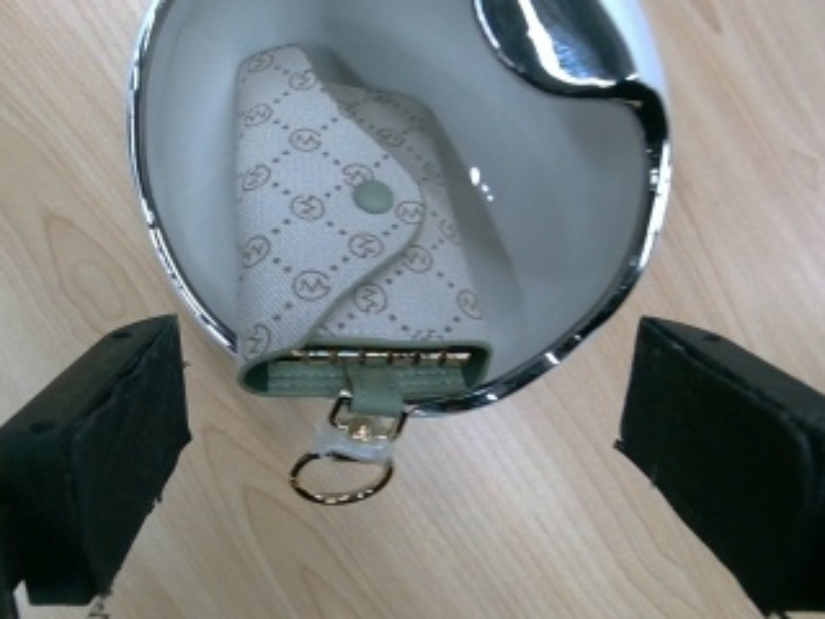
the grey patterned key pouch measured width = 0.058 m.
